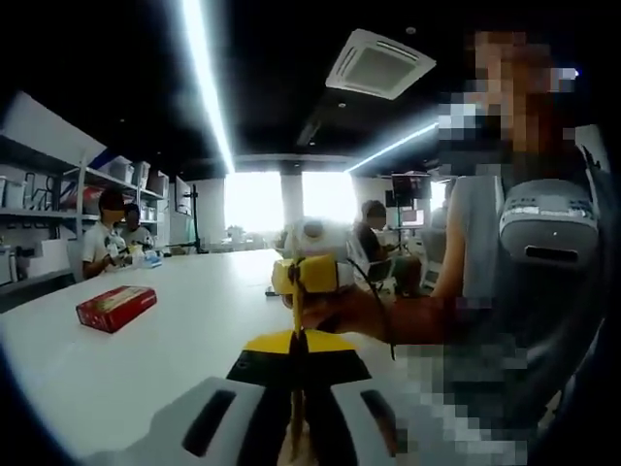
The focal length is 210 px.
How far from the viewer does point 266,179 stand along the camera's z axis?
16.913 ft

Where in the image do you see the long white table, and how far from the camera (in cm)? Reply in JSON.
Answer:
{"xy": [184, 329], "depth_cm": 35.4}

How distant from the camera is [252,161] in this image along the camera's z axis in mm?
5054

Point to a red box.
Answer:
[116, 306]

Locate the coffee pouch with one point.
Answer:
(295, 313)

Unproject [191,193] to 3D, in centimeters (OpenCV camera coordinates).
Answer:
(-125.2, -45.6, 199.5)

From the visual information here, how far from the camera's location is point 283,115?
10.173ft

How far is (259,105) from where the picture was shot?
2.72 metres

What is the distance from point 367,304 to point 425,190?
9.587 ft

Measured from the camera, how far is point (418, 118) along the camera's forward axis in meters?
2.98

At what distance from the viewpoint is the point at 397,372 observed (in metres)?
0.21

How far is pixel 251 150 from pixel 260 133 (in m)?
0.83

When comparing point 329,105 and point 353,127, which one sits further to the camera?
point 353,127

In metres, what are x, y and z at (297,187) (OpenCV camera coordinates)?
(-0.204, -1.222, 5.249)

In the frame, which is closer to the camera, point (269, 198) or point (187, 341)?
point (187, 341)

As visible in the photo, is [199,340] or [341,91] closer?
[199,340]

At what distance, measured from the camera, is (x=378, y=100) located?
2600mm

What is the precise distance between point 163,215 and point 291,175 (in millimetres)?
3376

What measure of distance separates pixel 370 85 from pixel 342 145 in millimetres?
2666

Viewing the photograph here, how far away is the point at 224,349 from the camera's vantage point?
0.981 ft
